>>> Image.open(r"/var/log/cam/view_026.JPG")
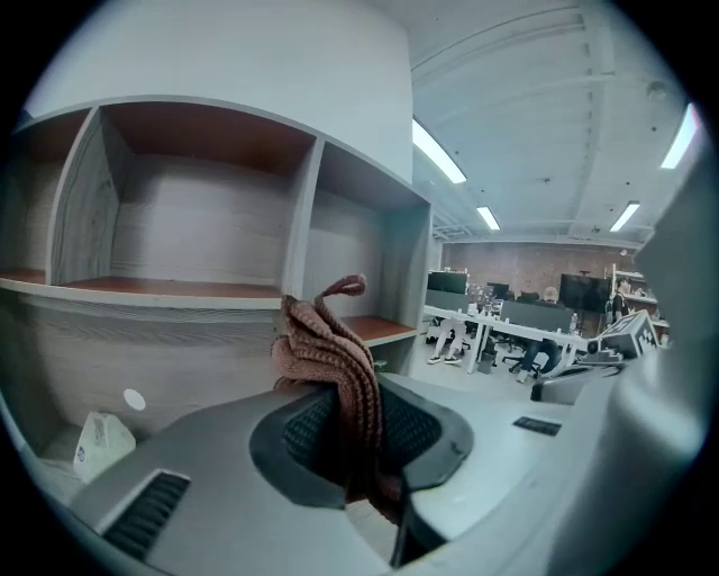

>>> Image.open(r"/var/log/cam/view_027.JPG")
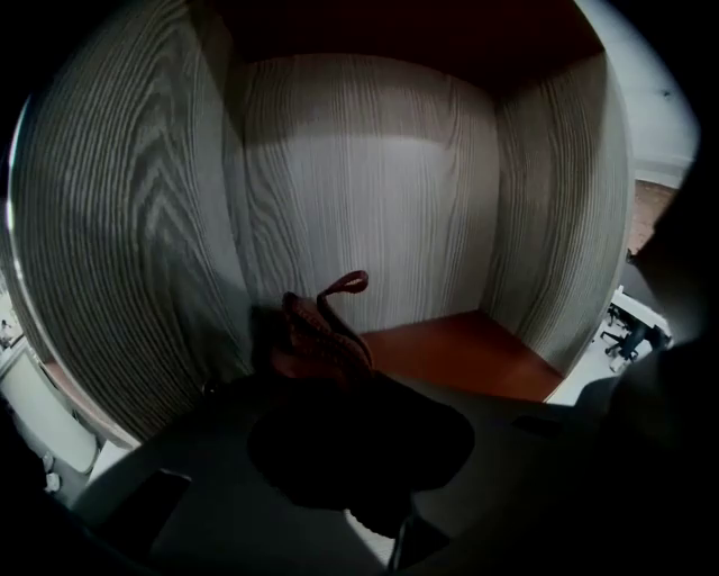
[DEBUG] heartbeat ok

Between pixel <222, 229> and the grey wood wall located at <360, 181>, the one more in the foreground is pixel <222, 229>.
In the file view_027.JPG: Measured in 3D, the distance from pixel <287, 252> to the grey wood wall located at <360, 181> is 9 cm.
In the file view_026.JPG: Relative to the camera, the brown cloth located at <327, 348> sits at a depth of 9 cm.
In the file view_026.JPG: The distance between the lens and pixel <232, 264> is 24 cm.
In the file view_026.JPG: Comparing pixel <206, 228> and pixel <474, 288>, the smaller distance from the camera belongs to pixel <206, 228>.
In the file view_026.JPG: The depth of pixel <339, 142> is 19 cm.
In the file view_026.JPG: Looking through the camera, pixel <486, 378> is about 181 cm away.
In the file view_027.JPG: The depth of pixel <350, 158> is 12 cm.
